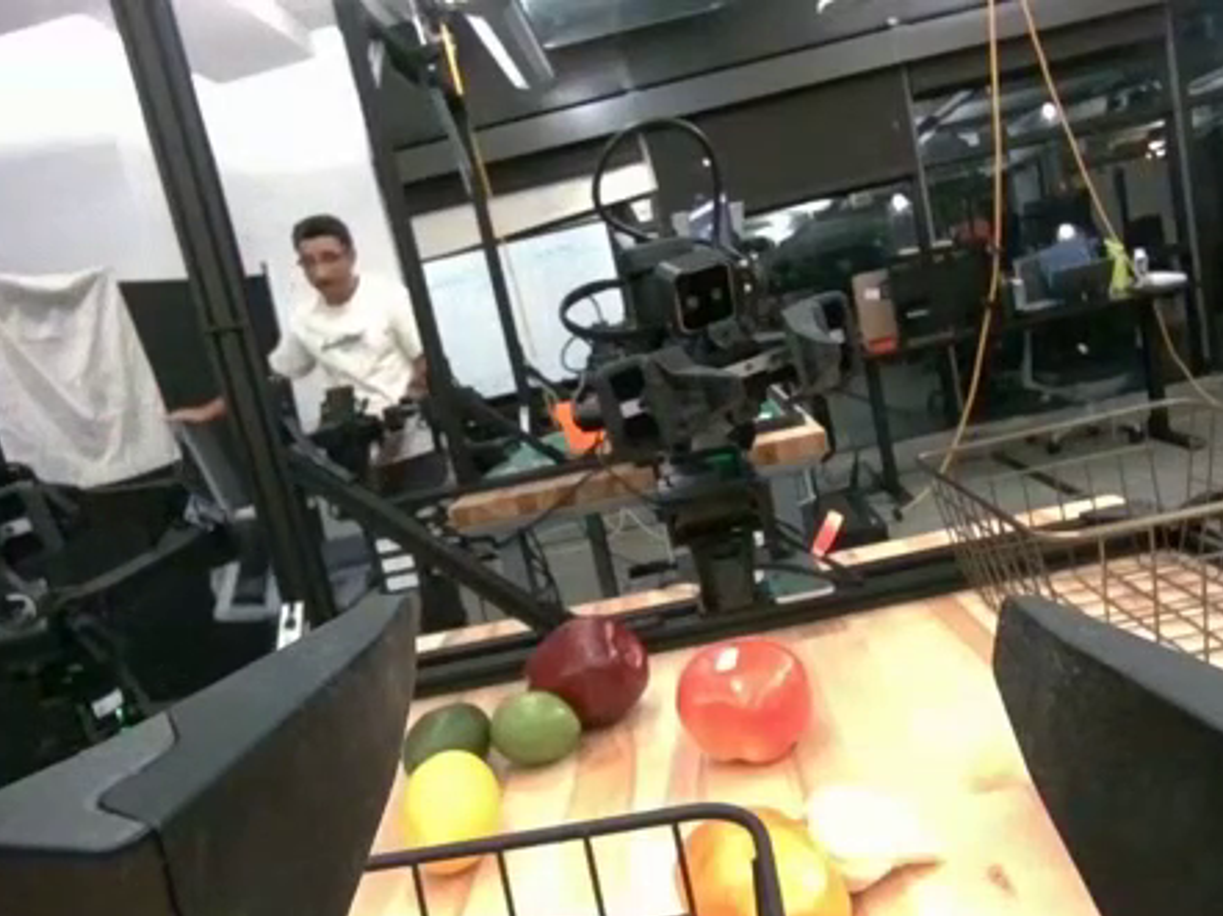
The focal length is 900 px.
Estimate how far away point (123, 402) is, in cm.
327.7
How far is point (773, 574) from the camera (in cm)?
81.1
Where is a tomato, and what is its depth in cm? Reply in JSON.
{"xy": [742, 682], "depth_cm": 52.8}
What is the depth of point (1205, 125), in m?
4.369
